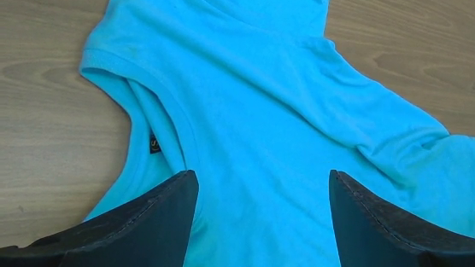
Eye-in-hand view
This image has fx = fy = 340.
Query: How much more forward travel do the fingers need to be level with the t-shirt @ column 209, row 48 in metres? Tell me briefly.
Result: Approximately 0.200 m.
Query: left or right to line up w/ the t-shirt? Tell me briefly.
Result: Going by the photo, left.
